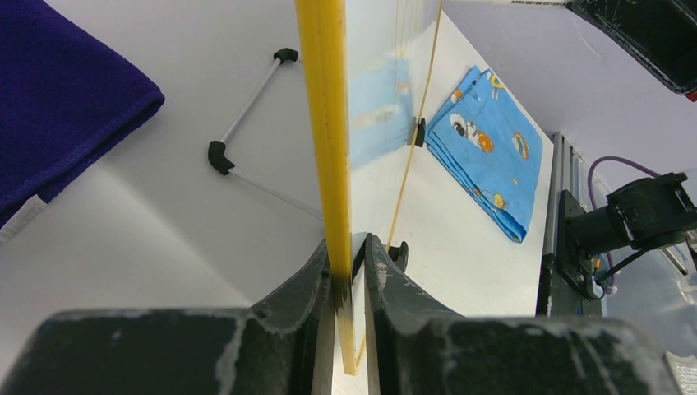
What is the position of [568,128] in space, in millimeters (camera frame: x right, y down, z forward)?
(455, -149, 749)

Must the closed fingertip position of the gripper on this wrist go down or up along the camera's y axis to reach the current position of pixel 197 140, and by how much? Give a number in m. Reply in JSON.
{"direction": "up", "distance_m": 0.059}

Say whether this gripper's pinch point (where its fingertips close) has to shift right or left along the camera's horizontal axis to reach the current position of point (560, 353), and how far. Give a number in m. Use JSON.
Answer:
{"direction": "right", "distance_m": 0.020}

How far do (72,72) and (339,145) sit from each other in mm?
210

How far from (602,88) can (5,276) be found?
2.820 feet

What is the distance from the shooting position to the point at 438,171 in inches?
16.19

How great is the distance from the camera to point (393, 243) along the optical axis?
31.6 cm

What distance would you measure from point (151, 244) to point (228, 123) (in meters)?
0.109

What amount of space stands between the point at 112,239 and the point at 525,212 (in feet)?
1.482

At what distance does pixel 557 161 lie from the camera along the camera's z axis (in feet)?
2.190

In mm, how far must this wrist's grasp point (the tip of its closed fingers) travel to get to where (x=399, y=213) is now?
195

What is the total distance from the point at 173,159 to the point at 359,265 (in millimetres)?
168

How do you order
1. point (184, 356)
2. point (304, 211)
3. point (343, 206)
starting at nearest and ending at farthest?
point (184, 356), point (343, 206), point (304, 211)

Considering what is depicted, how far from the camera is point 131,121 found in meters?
0.217

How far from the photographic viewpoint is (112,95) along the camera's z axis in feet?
0.681

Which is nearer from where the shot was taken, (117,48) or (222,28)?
(117,48)

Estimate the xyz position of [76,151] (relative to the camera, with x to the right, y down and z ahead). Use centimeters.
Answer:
(-14.8, -2.5, 18.7)

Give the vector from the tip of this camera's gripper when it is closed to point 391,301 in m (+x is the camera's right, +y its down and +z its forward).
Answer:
(0.011, 0.005, -0.067)

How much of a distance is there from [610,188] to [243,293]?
85.5 centimetres

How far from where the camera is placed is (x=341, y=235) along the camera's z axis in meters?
0.095

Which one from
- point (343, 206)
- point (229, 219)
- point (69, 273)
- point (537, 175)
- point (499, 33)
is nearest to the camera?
point (343, 206)

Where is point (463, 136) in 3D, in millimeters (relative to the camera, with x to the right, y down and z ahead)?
(145, -83, 470)

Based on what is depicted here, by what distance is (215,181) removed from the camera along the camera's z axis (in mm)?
242

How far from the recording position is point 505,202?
17.64 inches

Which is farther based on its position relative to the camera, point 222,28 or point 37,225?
point 222,28

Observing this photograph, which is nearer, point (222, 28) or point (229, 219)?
point (229, 219)

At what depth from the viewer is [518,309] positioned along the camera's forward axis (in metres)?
0.387
